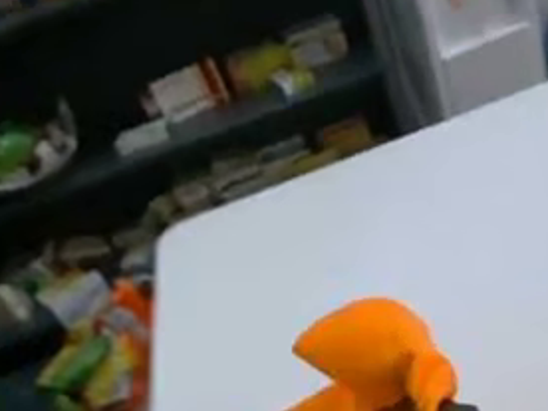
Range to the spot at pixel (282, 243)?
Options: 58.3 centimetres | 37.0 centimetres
58.3 centimetres
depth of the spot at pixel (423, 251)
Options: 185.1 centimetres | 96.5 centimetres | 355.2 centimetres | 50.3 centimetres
50.3 centimetres
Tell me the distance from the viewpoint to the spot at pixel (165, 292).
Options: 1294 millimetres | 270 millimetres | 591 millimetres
591 millimetres
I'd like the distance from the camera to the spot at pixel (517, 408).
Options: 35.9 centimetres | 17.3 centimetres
35.9 centimetres
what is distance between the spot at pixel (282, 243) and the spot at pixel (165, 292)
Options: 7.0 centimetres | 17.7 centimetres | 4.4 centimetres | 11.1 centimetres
11.1 centimetres
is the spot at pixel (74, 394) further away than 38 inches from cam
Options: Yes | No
Yes
